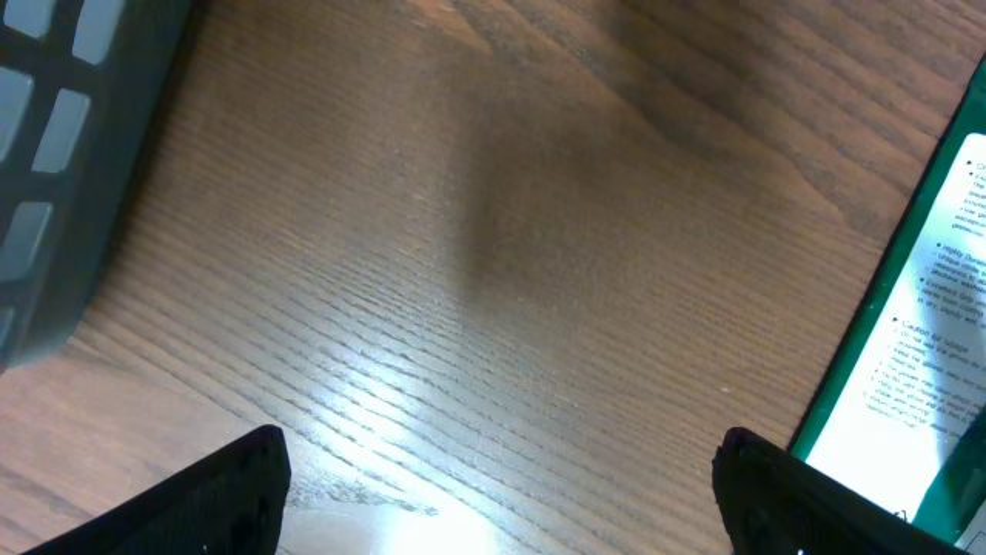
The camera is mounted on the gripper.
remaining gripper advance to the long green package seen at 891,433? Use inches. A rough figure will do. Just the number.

3

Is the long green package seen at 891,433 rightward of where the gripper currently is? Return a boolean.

true

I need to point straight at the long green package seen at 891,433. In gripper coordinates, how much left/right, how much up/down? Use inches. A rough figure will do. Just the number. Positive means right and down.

6, 3

